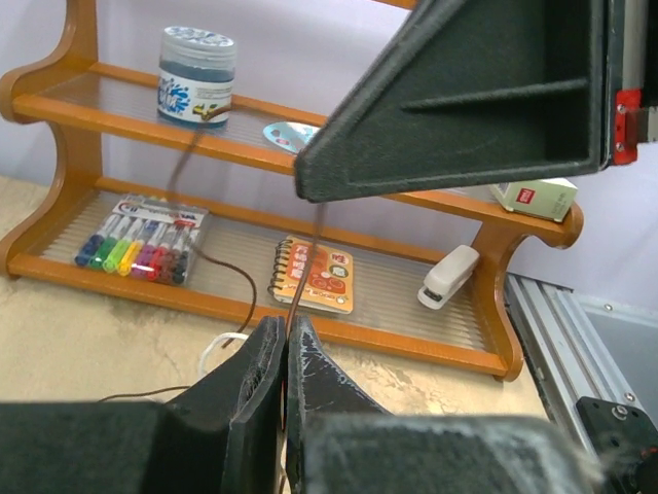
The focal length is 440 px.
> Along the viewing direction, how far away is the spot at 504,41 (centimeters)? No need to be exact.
12
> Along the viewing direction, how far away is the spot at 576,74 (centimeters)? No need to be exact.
11
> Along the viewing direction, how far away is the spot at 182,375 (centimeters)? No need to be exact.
36
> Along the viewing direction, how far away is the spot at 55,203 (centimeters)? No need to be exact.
43
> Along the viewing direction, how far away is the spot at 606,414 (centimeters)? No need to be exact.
43
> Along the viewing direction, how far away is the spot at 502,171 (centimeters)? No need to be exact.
12
